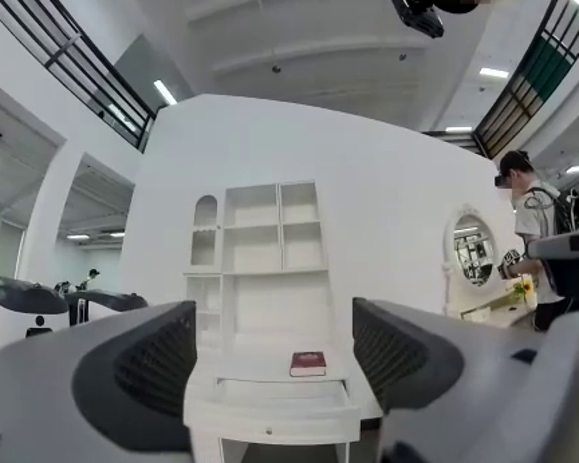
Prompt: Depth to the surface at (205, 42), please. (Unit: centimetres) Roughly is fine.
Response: I'd estimate 304 cm.

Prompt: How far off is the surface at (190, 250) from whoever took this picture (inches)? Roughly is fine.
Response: I'd say 52 in.

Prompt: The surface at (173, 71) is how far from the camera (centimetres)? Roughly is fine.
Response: About 271 cm from the camera.

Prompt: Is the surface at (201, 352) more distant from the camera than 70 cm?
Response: yes

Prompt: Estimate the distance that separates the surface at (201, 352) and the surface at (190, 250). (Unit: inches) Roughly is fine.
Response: The distance is about 27 in.

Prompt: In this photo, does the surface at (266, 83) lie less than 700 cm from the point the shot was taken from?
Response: yes

